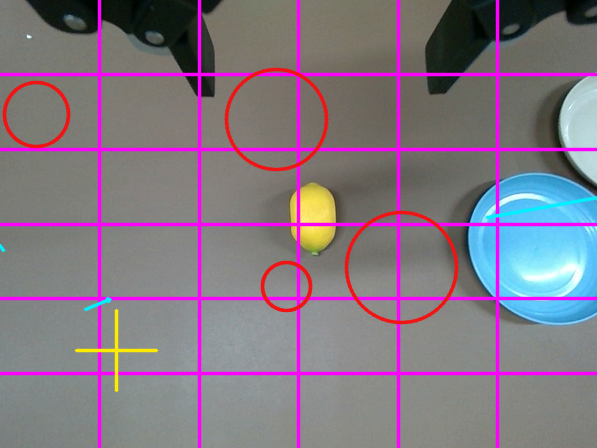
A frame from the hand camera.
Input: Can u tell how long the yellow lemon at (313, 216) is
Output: 9.2 cm
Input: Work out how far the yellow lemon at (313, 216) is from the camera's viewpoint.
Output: 43.9 cm
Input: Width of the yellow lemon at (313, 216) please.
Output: 6.0 cm
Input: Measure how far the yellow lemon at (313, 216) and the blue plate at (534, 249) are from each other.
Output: 30.2 cm
